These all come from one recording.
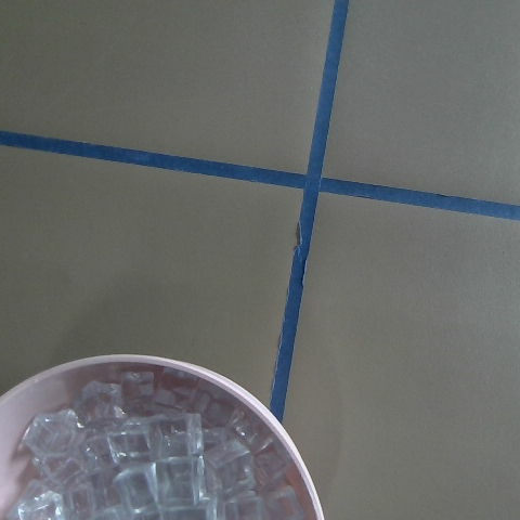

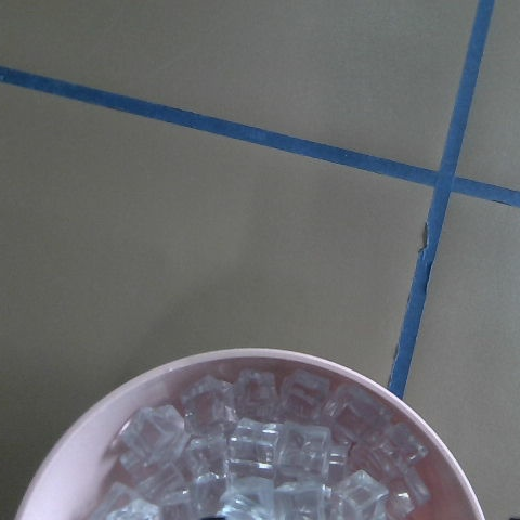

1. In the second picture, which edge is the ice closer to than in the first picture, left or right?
Right
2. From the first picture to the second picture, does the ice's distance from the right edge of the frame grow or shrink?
Shrink
